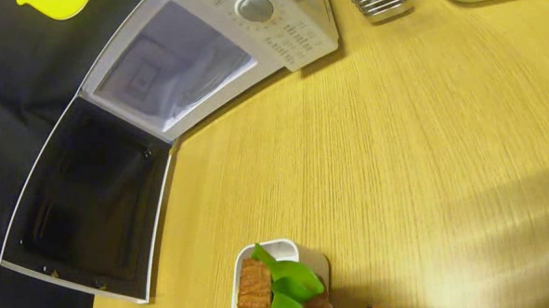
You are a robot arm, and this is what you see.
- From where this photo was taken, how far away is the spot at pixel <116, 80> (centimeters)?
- I'd estimate 43.8 cm.
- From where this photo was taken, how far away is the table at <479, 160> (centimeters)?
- I'd estimate 18.8 cm.
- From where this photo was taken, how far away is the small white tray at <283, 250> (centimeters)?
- I'd estimate 22.6 cm.
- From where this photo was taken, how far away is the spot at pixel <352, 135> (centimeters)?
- I'd estimate 29.1 cm.
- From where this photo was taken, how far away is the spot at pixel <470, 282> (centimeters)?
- I'd estimate 14.7 cm.
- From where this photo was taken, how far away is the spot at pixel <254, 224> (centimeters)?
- I'd estimate 31.6 cm.
